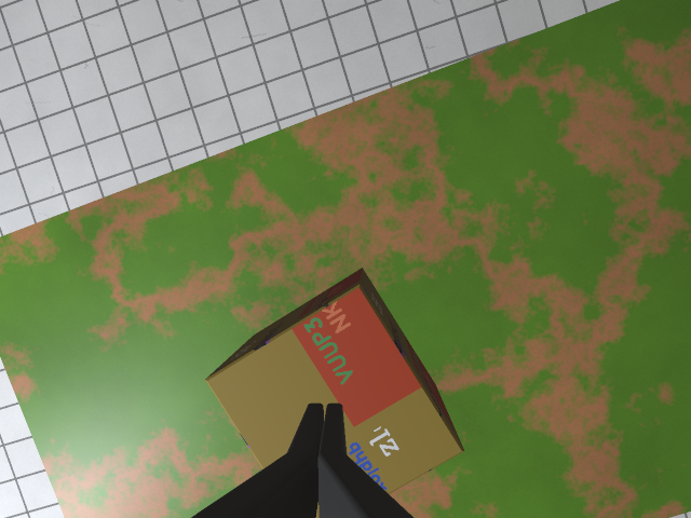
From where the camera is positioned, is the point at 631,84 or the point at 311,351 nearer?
the point at 311,351

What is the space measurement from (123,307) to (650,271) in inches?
10.08

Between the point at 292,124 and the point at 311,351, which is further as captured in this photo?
the point at 292,124

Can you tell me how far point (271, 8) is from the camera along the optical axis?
0.210m

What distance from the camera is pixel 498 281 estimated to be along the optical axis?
0.212 meters

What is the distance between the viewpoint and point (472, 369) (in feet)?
0.708

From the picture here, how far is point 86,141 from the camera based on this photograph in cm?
21.9

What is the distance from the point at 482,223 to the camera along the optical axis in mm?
211

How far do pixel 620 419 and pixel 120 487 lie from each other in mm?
253

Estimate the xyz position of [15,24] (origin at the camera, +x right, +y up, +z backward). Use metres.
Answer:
(-0.161, 0.115, -0.217)

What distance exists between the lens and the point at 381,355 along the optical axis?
0.491 ft

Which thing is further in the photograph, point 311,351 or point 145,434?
point 145,434

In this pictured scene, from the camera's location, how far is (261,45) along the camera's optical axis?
0.212 meters

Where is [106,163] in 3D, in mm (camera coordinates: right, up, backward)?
(-118, 47, -219)

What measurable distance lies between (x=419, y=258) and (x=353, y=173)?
0.052m

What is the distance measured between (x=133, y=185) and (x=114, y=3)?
8.7 centimetres

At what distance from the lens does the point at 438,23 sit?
0.678 feet
